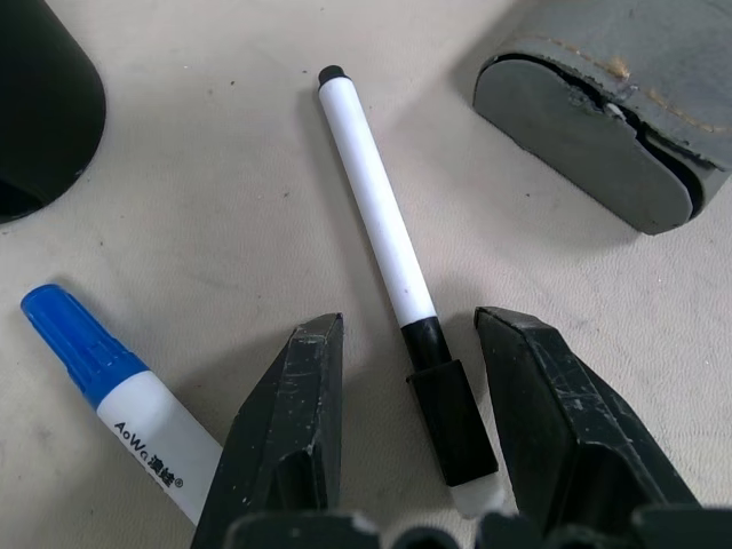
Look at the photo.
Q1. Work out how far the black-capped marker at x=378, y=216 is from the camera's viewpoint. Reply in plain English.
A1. I'd say 4.3 inches.

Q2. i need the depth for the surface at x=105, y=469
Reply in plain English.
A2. About 4.1 inches from the camera.

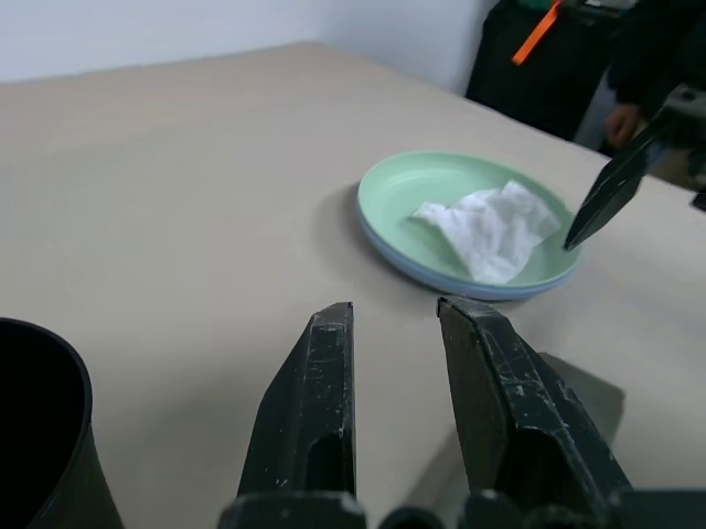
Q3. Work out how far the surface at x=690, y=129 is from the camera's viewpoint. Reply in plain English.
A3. I'd say 7.7 inches.

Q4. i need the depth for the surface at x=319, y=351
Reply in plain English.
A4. About 2.9 inches from the camera.

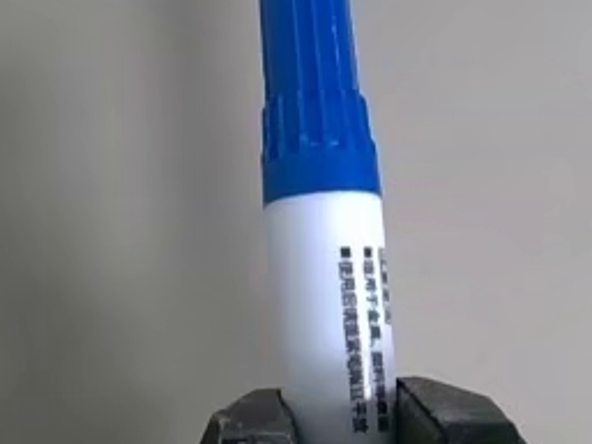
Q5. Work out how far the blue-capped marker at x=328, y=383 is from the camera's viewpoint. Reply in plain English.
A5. I'd say 3.7 inches.

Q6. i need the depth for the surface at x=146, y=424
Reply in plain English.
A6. About 4.8 inches from the camera.

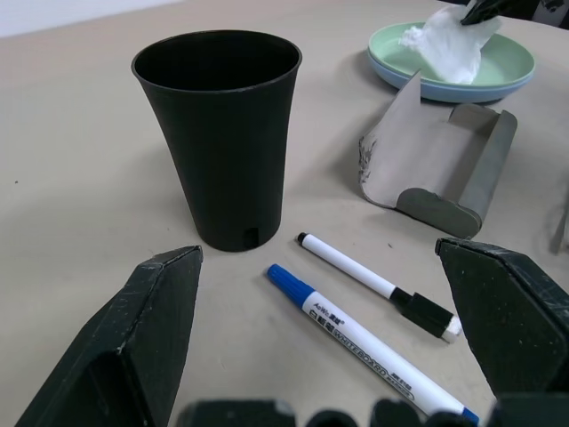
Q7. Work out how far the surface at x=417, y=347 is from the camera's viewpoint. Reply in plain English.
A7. I'd say 7.0 inches.

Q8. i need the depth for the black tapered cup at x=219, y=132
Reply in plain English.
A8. About 6.1 inches from the camera.

